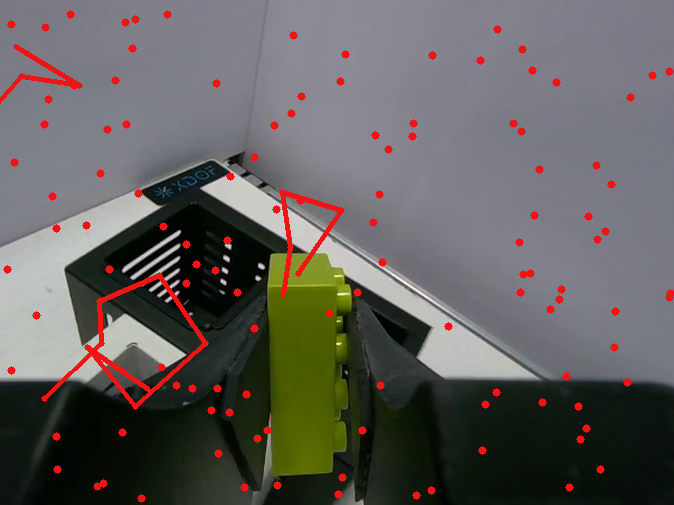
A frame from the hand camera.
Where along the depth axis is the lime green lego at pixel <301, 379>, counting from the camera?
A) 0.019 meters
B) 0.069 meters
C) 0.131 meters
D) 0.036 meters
C
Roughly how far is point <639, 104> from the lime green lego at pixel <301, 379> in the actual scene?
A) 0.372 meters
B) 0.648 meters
A
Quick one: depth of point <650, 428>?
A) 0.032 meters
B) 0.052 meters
A
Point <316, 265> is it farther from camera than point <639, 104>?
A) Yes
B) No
B
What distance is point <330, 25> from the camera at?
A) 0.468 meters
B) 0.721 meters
A
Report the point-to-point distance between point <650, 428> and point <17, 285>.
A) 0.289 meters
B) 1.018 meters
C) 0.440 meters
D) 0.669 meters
C
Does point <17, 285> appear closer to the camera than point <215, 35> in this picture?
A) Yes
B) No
A
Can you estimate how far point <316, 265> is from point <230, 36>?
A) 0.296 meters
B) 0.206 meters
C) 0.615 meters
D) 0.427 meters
D
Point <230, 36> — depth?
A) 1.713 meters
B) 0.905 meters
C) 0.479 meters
C
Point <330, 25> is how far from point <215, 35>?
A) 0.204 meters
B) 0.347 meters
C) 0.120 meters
C
